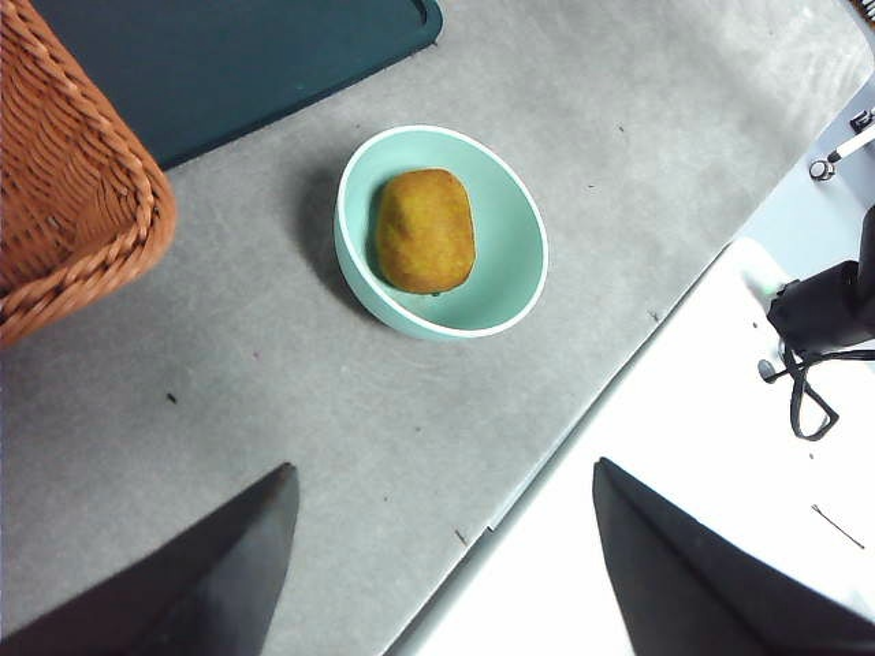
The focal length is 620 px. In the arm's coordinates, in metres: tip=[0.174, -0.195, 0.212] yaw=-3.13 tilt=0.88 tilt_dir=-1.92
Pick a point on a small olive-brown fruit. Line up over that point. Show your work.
Small olive-brown fruit: at (425, 230)
Where the gripper would land: (283, 565)
Gap right in the picture ≈ 0.046 m
Gap up in the picture ≈ 0.160 m
Picture right, in the arm's axes = (cos(yaw), sin(yaw)) = (cos(-3.13), sin(-3.13)) = (-1.000, -0.012)
Picture up, in the arm's axes = (-sin(yaw), cos(yaw)) = (0.012, -1.000)
Move = gap right × picture right + gap up × picture up = 0.046 × (-1.000, -0.012) + 0.160 × (0.012, -1.000) = (-0.044, -0.161) m
New position = tip + move = (0.174, -0.195) + (-0.044, -0.161) = (0.130, -0.356) m
Length of the move = √((-0.044)² + (-0.161)²) = 0.167 m
Lined up before the move (within 0.02 m)? 0.167 ≥ 0.02, so no
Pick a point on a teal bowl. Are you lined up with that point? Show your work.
Teal bowl: at (527, 293)
Where the gripper would land: (283, 565)
Gap right in the picture ≈ 0.107 m
Gap up in the picture ≈ 0.137 m
Picture right, in the arm's axes = (cos(yaw), sin(yaw)) = (cos(-3.13), sin(-3.13)) = (-1.000, -0.012)
Picture up, in the arm's axes = (-sin(yaw), cos(yaw)) = (0.012, -1.000)
Move = gap right × picture right + gap up × picture up = 0.107 × (-1.000, -0.012) + 0.137 × (0.012, -1.000) = (-0.105, -0.138) m
New position = tip + move = (0.174, -0.195) + (-0.105, -0.138) = (0.069, -0.333) m
Length of the move = √((-0.105)² + (-0.138)²) = 0.173 m
Lined up (within 0.02 m)? 0.173 ≥ 0.02, so no
